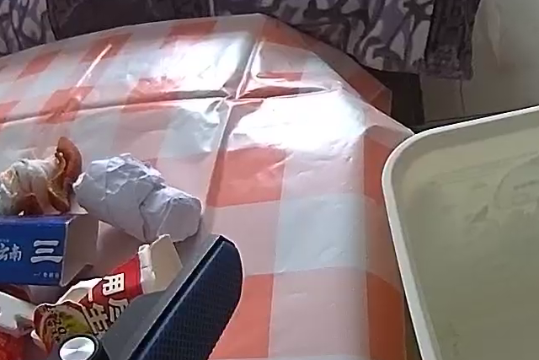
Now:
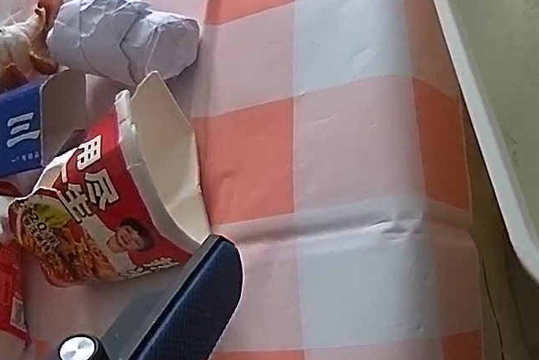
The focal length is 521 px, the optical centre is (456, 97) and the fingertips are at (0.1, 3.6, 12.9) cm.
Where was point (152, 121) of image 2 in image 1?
[164, 272]
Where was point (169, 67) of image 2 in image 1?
[177, 233]
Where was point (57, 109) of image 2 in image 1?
[76, 244]
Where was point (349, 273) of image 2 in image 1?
out of view
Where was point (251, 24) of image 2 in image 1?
[243, 211]
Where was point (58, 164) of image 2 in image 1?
[84, 287]
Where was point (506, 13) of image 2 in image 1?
[449, 227]
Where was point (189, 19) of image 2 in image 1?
[195, 199]
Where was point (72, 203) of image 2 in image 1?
[93, 318]
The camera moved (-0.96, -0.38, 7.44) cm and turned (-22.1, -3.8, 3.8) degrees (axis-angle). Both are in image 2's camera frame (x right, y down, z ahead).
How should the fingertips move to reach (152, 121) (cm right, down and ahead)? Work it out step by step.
In image 1: (164, 272)
Lens distortion: too large to triangulate
Estimated depth ≈ 18.9 cm
Right of the camera ≈ -12.6 cm
Down from the camera ≈ 1.0 cm
From the fingertips = (right, down, depth) - fingertips = (-12.6, 1.0, 18.9) - (0.1, 3.6, 12.9) = (-12.7, -2.6, 6.0) cm
Between the fingers? no
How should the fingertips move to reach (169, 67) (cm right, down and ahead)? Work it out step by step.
In image 1: (177, 233)
Lens distortion: too large to triangulate
Estimated depth ≈ 22.8 cm
Right of the camera ≈ -14.1 cm
Down from the camera ≈ -1.4 cm
From the fingertips = (right, down, depth) - fingertips = (-14.1, -1.4, 22.8) - (0.1, 3.6, 12.9) = (-14.2, -5.0, 9.9) cm
Between the fingers? no
